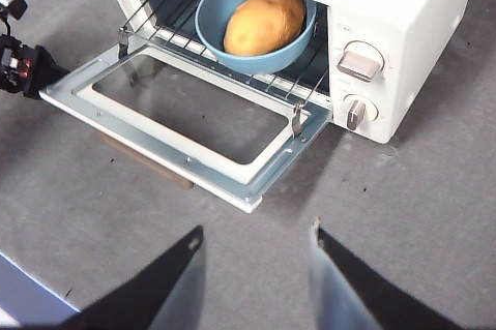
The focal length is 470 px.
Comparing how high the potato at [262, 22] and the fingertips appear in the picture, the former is higher.
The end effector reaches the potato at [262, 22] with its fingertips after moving 0.005 metres to the right, 0.022 metres up and 0.347 metres forward.
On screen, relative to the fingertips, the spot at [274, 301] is lower.
